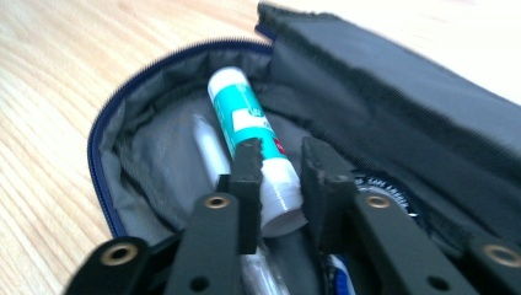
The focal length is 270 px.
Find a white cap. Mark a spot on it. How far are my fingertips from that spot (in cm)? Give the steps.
Where the fingertips would meet: at (280, 162), depth: about 11.2 cm
White cap: at (230, 76), depth: about 15.7 cm
Ahead = object depth - fingertip depth = 15.7 - 11.2 = 4.5 cm
Right of the fingertips: about -2.6 cm
Down from the fingertips: about -4.8 cm
Straight-line distance = sqrt(ahead^2 + right^2 + down^2) = sqrt(4.5^2 + (-2.6)^2 + (-4.8)^2) = 7.1 cm
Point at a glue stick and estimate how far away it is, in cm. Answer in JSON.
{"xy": [245, 124], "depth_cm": 12.1}
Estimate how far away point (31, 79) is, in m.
0.21
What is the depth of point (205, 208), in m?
0.07
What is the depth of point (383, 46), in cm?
17.2
